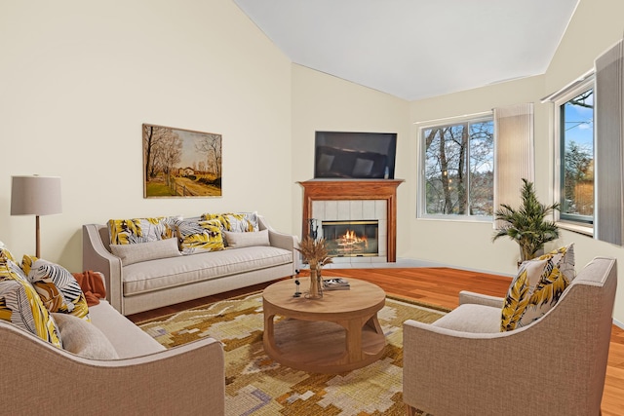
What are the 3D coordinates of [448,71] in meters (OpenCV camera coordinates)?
(1.90, -1.89, 5.02)

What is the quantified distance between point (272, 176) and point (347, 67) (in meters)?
1.97

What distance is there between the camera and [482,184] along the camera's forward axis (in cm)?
554

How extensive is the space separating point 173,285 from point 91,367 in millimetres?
2418

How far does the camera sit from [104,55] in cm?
372

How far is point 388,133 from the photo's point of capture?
5988 mm

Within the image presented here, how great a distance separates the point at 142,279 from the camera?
3.19 metres

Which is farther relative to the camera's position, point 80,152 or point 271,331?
point 80,152

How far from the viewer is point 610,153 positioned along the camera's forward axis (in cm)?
307

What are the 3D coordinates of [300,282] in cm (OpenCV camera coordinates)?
(-9, 62, 304)

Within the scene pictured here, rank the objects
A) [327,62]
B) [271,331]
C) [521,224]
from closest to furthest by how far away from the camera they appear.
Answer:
[271,331]
[521,224]
[327,62]

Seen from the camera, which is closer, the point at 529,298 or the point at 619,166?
the point at 529,298

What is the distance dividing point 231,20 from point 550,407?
517cm

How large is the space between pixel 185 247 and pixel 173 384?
2886mm

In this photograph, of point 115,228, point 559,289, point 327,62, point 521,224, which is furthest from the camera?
point 327,62

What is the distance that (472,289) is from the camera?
14.3 feet

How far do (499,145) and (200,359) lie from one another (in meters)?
5.09

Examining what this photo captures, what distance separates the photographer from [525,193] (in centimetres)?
445

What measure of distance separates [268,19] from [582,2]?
3.51 meters

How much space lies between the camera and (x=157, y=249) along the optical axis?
363cm

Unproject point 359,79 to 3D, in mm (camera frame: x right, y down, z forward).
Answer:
(742, -2019, 5695)

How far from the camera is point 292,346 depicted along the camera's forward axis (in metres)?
2.59

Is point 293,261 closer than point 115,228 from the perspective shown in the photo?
No
